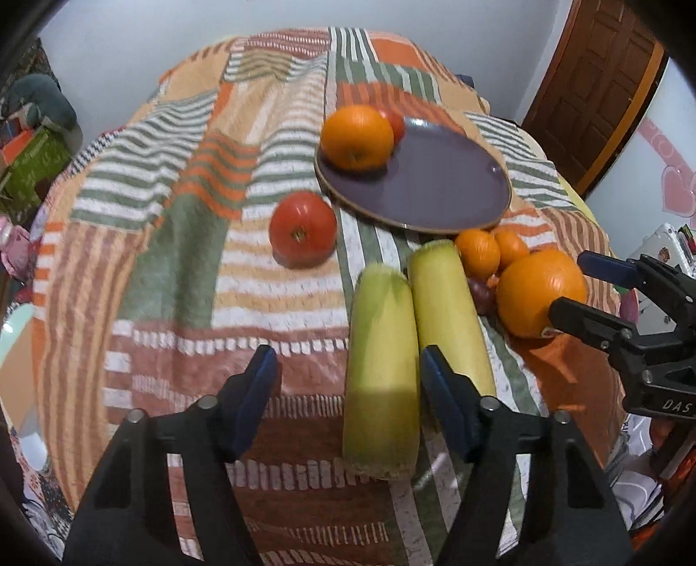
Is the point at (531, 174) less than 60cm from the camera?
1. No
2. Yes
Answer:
2
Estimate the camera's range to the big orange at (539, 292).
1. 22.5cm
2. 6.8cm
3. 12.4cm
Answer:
3
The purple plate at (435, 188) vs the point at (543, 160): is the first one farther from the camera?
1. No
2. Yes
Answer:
1
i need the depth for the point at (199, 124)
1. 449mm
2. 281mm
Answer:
2
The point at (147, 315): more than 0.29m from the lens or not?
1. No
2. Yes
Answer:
1
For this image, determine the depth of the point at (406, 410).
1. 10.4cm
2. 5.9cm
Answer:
1
